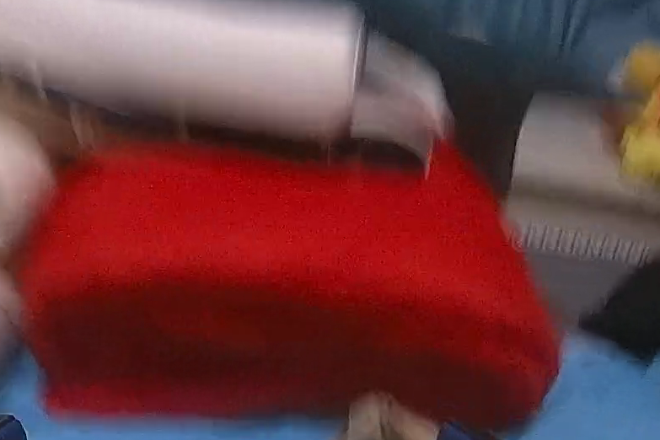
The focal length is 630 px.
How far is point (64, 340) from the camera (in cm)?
58.7
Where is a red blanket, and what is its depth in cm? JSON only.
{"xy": [184, 280], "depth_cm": 52.8}
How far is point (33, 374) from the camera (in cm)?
70.2
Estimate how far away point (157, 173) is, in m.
0.606
